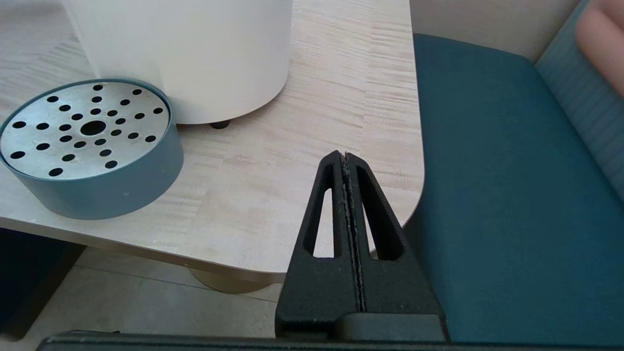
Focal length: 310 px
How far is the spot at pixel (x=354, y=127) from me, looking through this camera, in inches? ~13.6 inches
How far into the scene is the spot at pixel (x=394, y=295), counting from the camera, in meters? ~0.071 meters
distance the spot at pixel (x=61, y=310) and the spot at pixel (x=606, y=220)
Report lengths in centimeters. ~137.6 centimeters
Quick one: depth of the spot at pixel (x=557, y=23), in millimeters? ~1078 millimeters
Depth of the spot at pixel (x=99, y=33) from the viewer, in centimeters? ~25.0 centimeters
